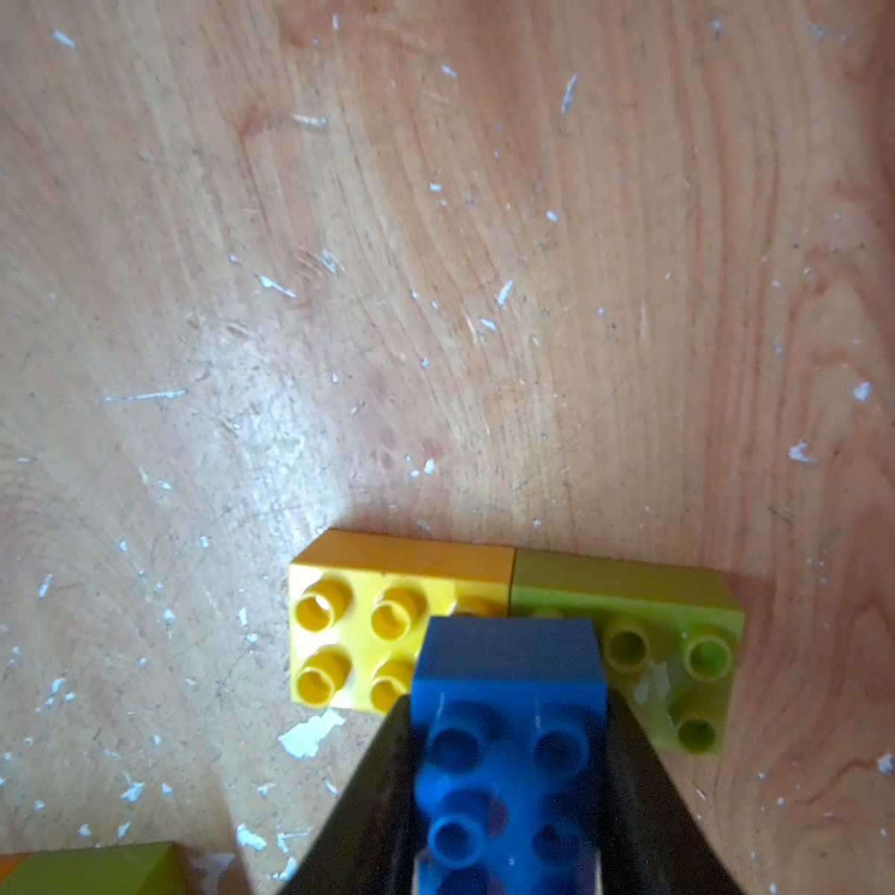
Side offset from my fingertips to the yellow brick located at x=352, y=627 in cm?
That's 3.6cm left.
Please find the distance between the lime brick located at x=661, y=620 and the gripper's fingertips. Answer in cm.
It's 3.6cm.
